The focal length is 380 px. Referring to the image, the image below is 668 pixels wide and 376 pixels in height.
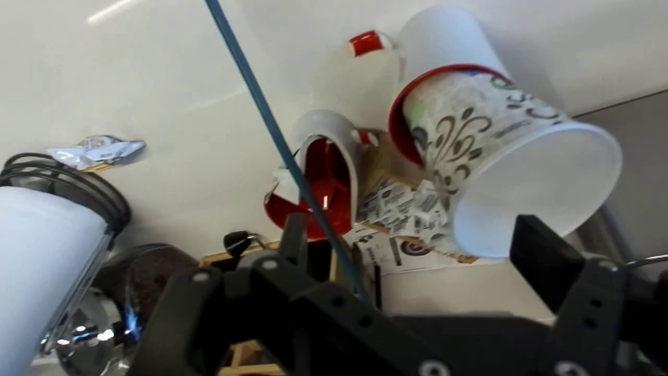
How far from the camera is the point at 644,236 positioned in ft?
0.931

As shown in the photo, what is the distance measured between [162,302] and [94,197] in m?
0.502

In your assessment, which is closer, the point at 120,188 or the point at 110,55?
the point at 110,55

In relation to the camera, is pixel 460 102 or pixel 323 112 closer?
pixel 460 102

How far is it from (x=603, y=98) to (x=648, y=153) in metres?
0.070

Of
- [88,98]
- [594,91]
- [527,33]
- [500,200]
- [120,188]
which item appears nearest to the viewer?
[500,200]

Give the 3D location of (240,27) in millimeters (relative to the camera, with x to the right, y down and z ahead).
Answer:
(-87, -146, 346)

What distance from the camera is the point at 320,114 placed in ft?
1.315

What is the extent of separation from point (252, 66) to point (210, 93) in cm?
6.0

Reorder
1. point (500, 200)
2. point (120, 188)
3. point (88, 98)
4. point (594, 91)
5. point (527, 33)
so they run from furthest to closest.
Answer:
1. point (120, 188)
2. point (88, 98)
3. point (594, 91)
4. point (527, 33)
5. point (500, 200)

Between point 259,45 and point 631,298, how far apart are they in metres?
0.337

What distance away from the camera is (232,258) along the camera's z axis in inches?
23.60

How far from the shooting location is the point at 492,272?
21.99 inches

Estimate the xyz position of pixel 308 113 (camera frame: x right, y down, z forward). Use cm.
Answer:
(-3.0, -8.1, 40.7)

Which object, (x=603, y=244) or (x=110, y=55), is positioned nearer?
(x=603, y=244)

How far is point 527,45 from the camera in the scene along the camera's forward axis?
0.332m

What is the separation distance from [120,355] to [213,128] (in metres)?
0.373

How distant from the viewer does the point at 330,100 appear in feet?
1.295

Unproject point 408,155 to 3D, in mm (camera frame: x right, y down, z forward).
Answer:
(54, -26, 289)

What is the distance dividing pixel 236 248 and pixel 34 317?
239 mm

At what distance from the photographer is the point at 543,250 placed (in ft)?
0.446

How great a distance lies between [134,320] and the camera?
556 mm

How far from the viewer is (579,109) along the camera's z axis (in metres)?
0.375
